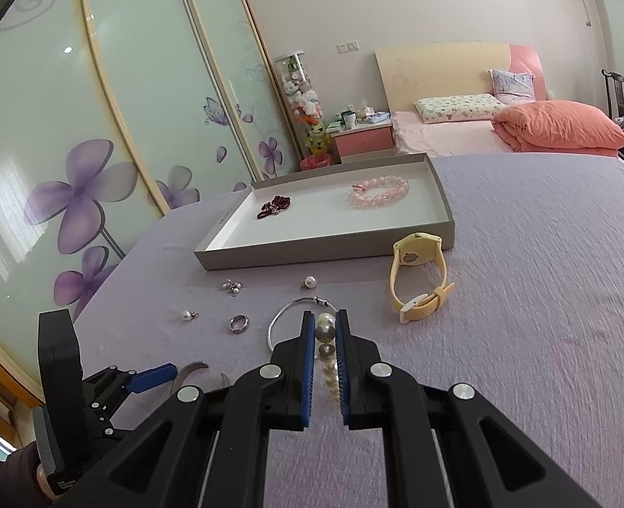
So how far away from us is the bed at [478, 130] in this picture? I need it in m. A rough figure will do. 1.23 m
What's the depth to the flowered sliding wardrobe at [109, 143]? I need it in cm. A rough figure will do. 68 cm
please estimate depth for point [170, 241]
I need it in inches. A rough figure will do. 20 in
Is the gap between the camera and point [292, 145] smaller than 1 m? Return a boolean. false
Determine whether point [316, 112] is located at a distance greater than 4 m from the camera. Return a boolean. false
